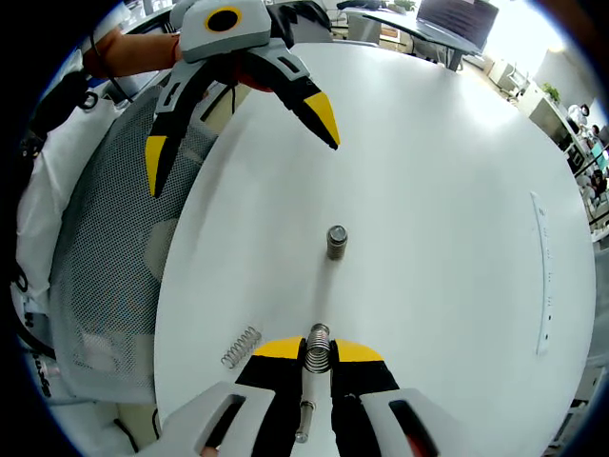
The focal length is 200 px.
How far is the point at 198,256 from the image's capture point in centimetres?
20.4

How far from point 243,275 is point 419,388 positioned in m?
0.23

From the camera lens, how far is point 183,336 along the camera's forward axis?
0.18 meters

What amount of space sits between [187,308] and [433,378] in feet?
0.93

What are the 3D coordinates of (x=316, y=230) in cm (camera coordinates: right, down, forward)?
(0.2, -1.2, 20.4)

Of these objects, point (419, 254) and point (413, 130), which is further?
point (413, 130)

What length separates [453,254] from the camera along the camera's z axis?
188mm

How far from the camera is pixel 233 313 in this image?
0.18m

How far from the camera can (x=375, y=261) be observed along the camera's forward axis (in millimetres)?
192

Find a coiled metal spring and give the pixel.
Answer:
(319,339)

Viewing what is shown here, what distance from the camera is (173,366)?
0.548 ft

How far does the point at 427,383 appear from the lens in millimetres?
151

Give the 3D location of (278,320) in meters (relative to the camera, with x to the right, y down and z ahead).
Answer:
(-0.035, 0.075, 0.181)

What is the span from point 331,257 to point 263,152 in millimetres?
163

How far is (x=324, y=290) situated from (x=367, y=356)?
0.11m

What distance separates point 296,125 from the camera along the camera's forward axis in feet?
0.82

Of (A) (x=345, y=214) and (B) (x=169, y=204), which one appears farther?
(B) (x=169, y=204)

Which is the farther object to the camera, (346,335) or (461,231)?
(461,231)
